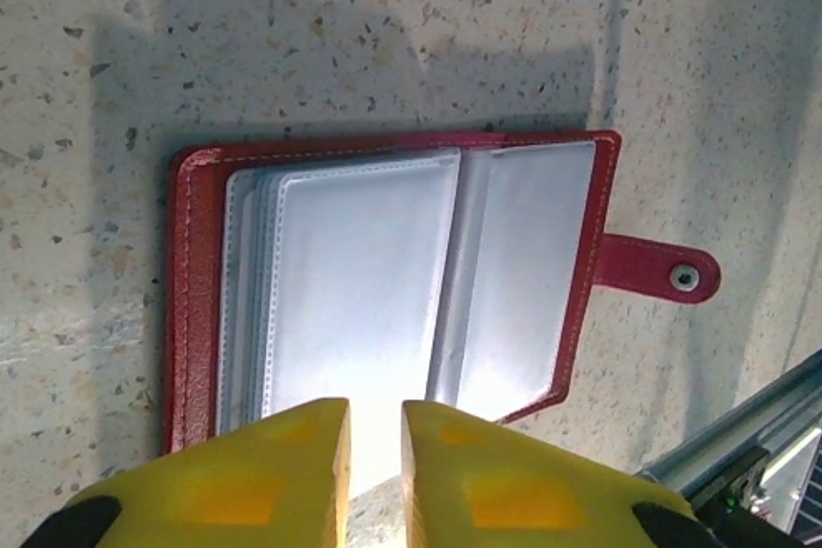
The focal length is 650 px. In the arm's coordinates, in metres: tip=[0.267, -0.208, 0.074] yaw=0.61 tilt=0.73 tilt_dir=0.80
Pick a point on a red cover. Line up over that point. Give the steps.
Red cover: at (634, 264)
Where the gripper would land: (197, 292)
Offset right in the image ≈ 0.169 m
Offset up in the image ≈ -0.043 m, after correcting for the viewing angle (in raw pixels, the point is above the landing spot)
Image right, in the arm's axes = (cos(yaw), sin(yaw)) = (cos(0.61), sin(0.61)) = (0.820, 0.573)
Image up, in the arm's axes = (-sin(yaw), cos(yaw)) = (-0.573, 0.820)
Move = offset right × image right + offset up × image up = 0.169 × (0.820, 0.573) + (-0.043) × (-0.573, 0.820) = (0.163, 0.062) m
Goal = tip + move = (0.267, -0.208) + (0.163, 0.062) = (0.430, -0.146) m
Distance to move = √(0.163² + 0.062²) = 0.174 m
Lined up before moving (within 0.02 m)? 0.174 ≥ 0.02, so no
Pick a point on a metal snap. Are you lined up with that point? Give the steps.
Metal snap: at (683, 275)
Where the gripper would land: (197, 292)
Offset right in the image ≈ 0.176 m
Offset up in the image ≈ -0.045 m, after correcting for the viewing angle (in raw pixels, the point is above the landing spot)
Image right, in the arm's axes = (cos(yaw), sin(yaw)) = (cos(0.61), sin(0.61)) = (0.820, 0.573)
Image up, in the arm's axes = (-sin(yaw), cos(yaw)) = (-0.573, 0.820)
Move = offset right × image right + offset up × image up = 0.176 × (0.820, 0.573) + (-0.045) × (-0.573, 0.820) = (0.170, 0.064) m
Goal = tip + move = (0.267, -0.208) + (0.170, 0.064) = (0.437, -0.144) m
Distance to move = √(0.170² + 0.064²) = 0.182 m
Lined up (within 0.02 m)? 0.182 ≥ 0.02, so no
